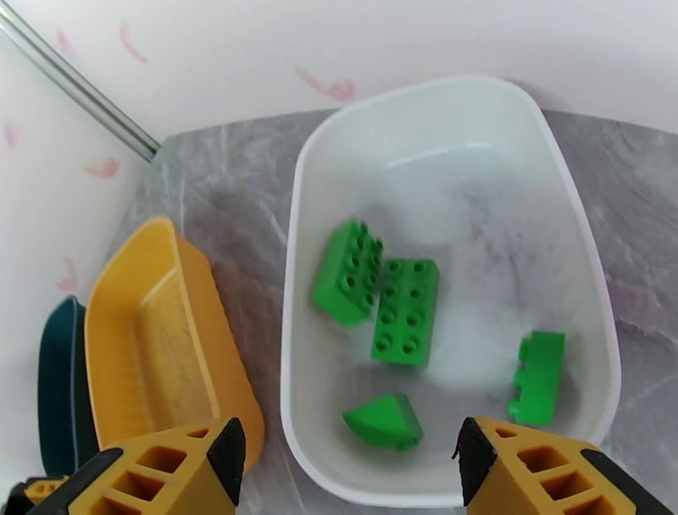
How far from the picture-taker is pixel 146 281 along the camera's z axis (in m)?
0.34

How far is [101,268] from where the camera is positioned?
1.686ft

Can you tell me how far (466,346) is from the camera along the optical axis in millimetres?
204

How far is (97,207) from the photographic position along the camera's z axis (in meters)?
0.49

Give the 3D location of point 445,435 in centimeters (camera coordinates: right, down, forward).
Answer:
(5.8, 10.4, 18.6)

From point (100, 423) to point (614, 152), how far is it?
485mm

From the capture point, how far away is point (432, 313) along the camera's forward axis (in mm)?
211

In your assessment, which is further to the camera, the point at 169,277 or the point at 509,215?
the point at 169,277

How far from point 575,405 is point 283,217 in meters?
0.27

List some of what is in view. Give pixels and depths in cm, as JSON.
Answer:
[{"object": "white dish", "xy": [585, 279], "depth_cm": 14.3}]

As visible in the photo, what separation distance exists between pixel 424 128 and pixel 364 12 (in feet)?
0.35

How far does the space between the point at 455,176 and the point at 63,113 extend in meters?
0.59

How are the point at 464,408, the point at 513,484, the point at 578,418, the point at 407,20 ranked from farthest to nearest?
the point at 407,20 > the point at 464,408 > the point at 578,418 > the point at 513,484

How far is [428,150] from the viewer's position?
262mm

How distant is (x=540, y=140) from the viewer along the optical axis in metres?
0.18

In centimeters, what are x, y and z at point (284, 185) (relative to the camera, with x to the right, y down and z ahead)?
(-6.0, -7.0, 33.0)

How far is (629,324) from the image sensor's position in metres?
0.16

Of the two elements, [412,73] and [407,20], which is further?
[412,73]
